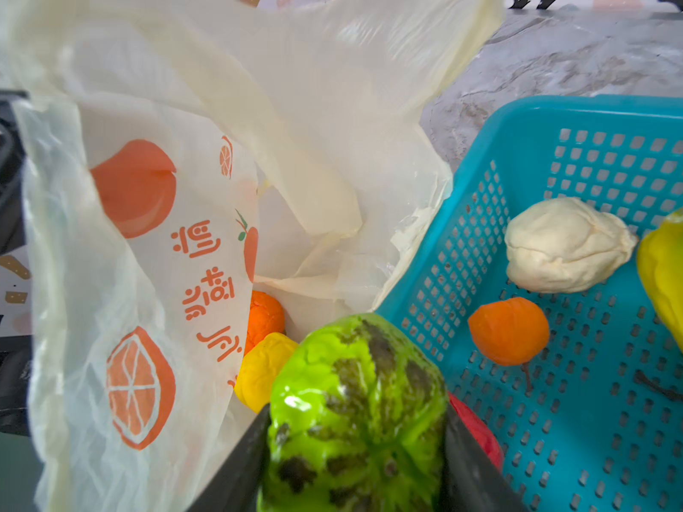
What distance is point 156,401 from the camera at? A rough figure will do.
16 cm
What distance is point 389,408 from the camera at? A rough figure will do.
8 cm
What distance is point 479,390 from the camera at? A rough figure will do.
23 cm
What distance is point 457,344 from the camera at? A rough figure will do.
25 cm
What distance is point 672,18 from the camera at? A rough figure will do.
31 cm
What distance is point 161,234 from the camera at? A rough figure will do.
17 cm
